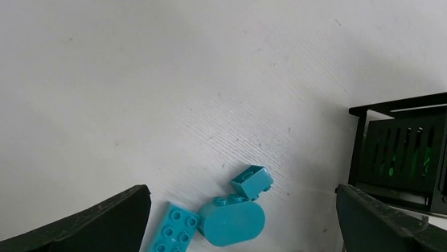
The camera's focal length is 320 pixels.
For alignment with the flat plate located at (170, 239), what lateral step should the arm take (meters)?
0.069 m to the left
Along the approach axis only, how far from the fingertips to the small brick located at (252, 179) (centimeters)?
9.5 cm
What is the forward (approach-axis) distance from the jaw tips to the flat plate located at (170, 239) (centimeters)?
4.1 cm
